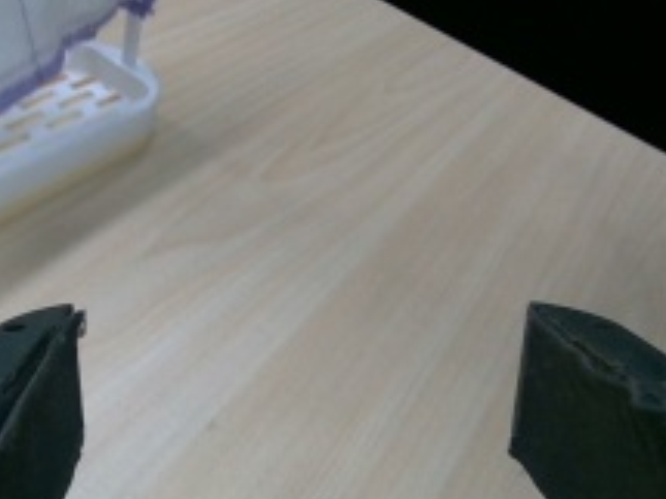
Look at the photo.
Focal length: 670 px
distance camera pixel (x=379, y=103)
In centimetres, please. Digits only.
43.9

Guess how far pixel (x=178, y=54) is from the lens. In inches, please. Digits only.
15.9

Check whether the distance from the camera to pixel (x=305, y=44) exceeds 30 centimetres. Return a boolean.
True

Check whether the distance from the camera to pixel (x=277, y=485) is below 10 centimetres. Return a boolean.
False

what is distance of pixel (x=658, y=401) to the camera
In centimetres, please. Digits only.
7.4

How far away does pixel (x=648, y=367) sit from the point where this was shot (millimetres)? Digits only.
82

